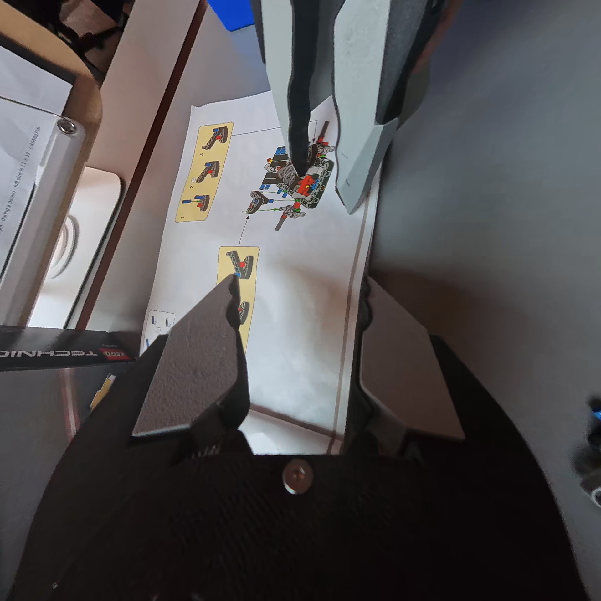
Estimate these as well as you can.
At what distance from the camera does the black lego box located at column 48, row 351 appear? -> 18.1 cm.
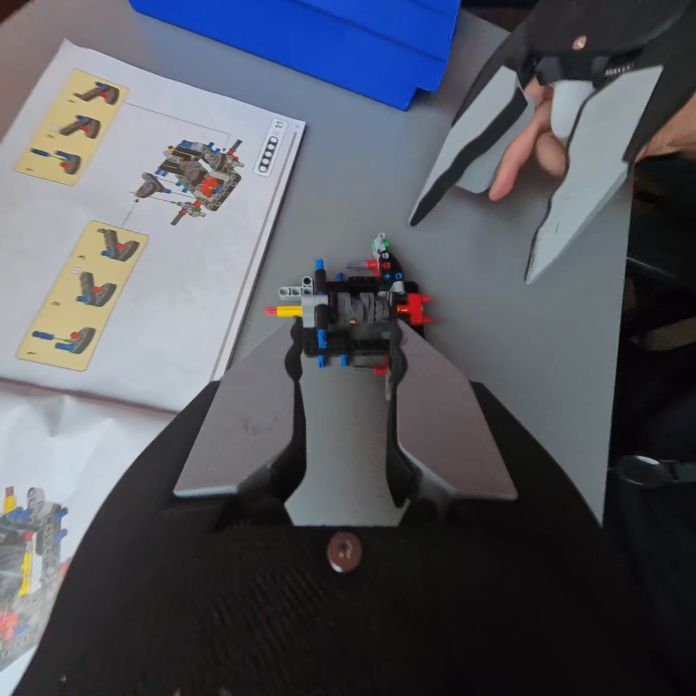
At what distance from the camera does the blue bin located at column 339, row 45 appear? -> 24.7 cm.
